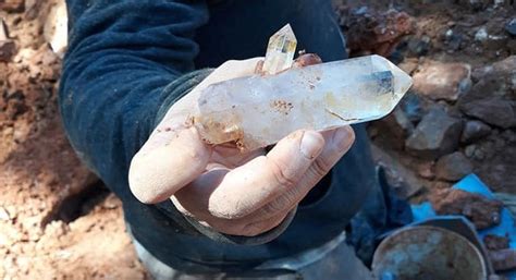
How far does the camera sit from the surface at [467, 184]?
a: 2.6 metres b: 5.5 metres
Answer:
a
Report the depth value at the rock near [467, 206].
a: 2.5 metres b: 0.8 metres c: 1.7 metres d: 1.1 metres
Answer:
a
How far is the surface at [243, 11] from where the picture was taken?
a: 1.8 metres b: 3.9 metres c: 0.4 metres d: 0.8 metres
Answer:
a
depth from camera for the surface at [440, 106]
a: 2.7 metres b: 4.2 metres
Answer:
a
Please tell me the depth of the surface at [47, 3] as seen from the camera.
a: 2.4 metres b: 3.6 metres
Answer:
a
